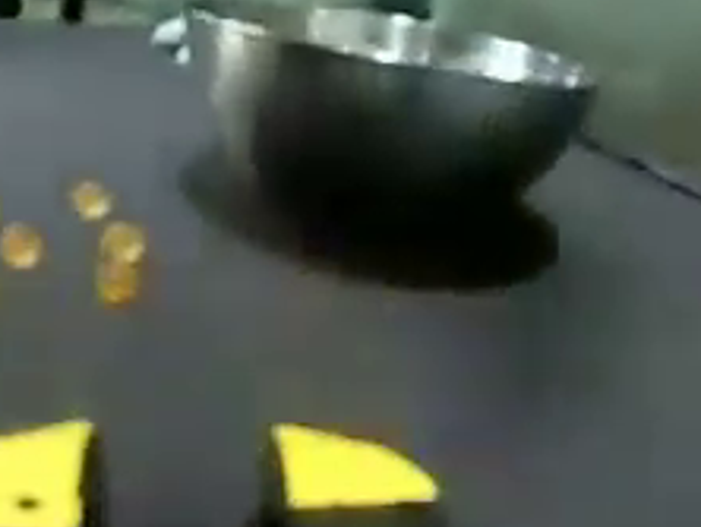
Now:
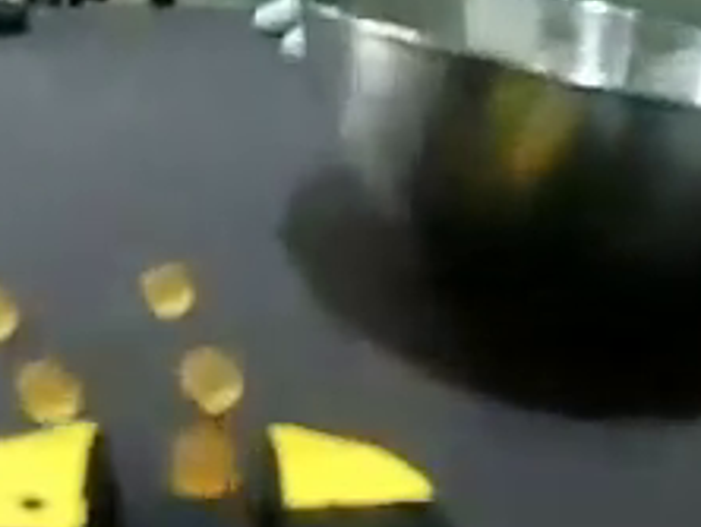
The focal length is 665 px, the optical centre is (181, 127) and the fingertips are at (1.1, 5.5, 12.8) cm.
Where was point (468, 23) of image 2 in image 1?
[319, 35]
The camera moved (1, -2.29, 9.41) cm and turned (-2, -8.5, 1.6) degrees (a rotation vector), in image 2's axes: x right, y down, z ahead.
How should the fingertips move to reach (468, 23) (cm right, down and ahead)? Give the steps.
Match in image 1: (319, 35)
Lens distortion: too large to triangulate
Depth ≈ 26.8 cm
Right of the camera ≈ 12.5 cm
Down from the camera ≈ -4.5 cm
From the fingertips = (right, down, depth) - fingertips = (12.5, -4.5, 26.8) - (1.1, 5.5, 12.8) = (11.4, -10.0, 14.0) cm
Would closing now pinch that exact spot? no
